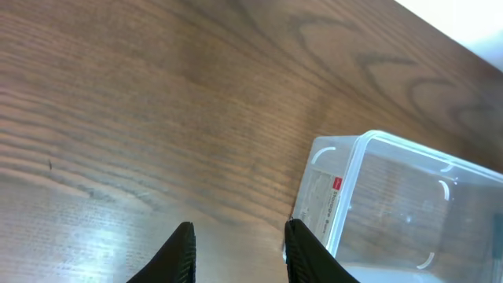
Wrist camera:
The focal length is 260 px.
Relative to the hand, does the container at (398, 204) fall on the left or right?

Right

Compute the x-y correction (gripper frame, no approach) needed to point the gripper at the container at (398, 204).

Right by 22.2 cm, down by 18.3 cm

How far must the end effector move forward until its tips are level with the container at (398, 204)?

23.4 cm

